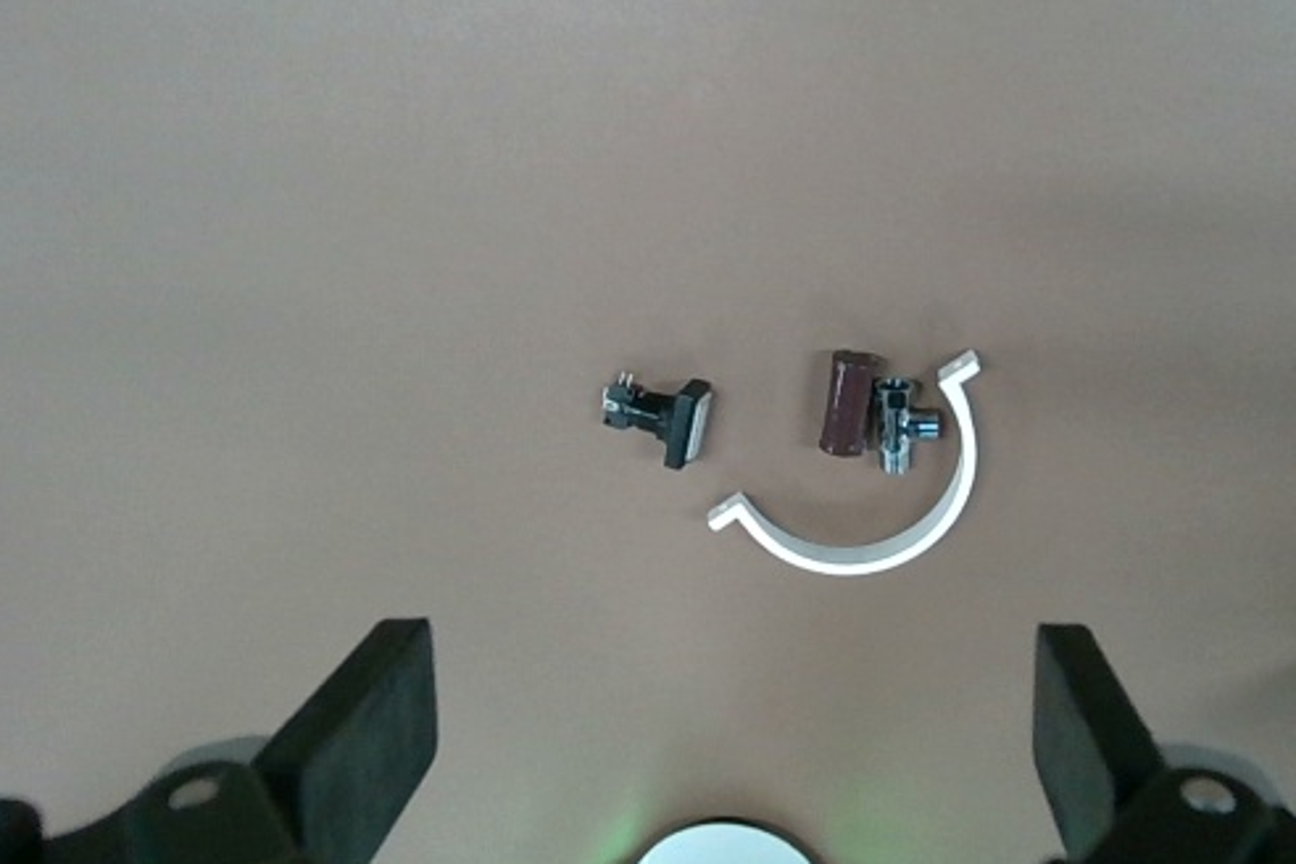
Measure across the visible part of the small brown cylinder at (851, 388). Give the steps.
Actual span ≈ 6.7 cm
Edge pixels: (841, 456), (858, 350)
Span in pixels = √((858 − 841)² + (456 − 350)²) = 107 px
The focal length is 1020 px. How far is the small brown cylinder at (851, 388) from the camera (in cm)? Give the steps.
Depth = focal length × actual span ÷ span in pixels = 1020 × 6.7 ÷ 107 = 63.9 cm
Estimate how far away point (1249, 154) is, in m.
0.60
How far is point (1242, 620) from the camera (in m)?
0.67
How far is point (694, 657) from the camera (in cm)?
69.5
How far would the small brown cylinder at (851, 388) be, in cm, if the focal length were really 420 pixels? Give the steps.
Depth = focal length × actual span ÷ span in pixels = 420 × 6.7 ÷ 107 = 26.3 cm
